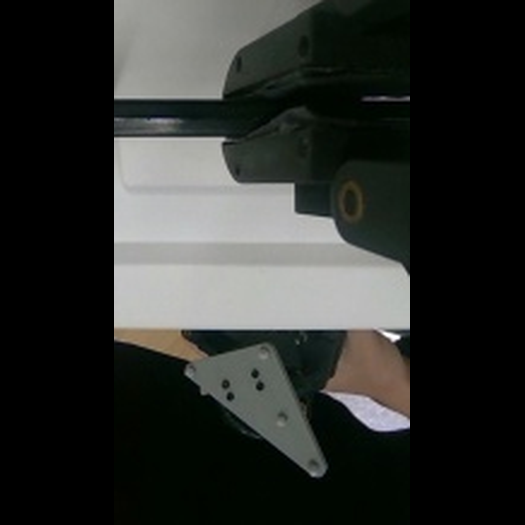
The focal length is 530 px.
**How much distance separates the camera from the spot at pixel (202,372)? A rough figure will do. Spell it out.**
thirteen inches

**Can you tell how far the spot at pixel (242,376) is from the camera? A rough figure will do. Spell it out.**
twelve inches

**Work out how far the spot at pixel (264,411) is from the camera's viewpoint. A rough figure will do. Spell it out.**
twelve inches

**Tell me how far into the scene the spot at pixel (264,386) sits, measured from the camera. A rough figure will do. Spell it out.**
twelve inches

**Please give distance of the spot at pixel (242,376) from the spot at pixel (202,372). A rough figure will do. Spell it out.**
one inch

